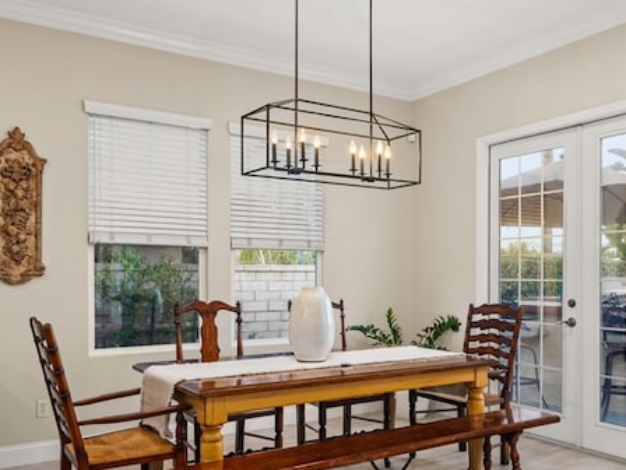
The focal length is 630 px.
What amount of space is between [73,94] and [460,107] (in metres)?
3.11

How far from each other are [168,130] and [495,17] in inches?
99.2

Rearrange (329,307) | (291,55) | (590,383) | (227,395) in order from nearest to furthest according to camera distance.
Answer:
(227,395), (329,307), (590,383), (291,55)

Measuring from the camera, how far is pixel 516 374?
16.3 feet

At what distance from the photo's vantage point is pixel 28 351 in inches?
169

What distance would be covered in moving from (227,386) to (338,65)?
138 inches

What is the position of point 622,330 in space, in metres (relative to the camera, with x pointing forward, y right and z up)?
(4.15, 2.10, -0.65)

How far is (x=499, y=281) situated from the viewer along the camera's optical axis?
16.9ft

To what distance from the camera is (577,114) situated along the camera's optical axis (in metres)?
4.43

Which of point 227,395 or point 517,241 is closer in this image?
point 227,395

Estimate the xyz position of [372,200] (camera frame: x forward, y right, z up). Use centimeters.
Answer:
(583, 55, 32)

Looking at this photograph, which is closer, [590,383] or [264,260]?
[590,383]

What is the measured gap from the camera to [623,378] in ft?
13.5

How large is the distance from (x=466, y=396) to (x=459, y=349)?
1407 millimetres

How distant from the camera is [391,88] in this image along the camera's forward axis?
19.5ft

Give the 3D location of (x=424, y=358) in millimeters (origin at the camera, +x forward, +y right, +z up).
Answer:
(3478, 622, -692)

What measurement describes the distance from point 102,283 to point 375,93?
9.75ft

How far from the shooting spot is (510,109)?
16.4ft

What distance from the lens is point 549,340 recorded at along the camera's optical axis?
4661 millimetres

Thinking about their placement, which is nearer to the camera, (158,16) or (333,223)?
(158,16)

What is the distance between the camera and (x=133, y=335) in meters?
4.73

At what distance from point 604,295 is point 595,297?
6 centimetres

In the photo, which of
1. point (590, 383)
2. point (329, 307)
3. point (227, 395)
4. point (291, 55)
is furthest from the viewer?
point (291, 55)
